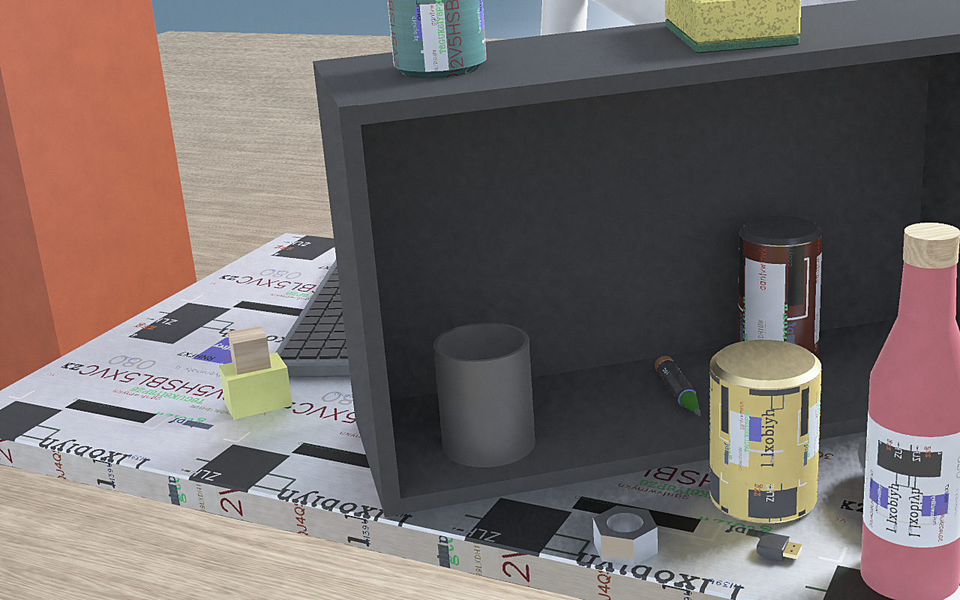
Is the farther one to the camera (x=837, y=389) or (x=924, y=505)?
(x=837, y=389)

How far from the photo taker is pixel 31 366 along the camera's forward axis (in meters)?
2.445

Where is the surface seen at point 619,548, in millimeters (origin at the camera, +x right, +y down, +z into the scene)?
(92, 164, 842)

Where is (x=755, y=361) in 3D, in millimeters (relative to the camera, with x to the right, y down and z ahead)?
(186, 42, 864)

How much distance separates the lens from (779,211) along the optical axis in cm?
108.9

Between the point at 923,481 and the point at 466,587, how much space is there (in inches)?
47.96

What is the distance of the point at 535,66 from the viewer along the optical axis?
2.909 feet

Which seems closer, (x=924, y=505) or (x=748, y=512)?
(x=924, y=505)

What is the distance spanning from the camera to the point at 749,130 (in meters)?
1.056

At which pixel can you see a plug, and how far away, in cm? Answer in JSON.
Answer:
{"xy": [778, 548], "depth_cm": 83.4}

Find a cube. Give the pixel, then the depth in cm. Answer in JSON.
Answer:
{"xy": [249, 349], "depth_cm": 107.7}

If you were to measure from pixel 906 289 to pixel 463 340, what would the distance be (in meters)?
0.362

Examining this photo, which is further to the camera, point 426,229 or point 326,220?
point 326,220

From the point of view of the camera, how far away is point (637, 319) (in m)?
1.095

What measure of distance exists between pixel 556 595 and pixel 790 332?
92.7cm

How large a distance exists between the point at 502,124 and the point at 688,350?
0.884 ft

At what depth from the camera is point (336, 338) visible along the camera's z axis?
118.9 cm

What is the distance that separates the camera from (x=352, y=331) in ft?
3.149

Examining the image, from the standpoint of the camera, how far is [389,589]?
1904mm
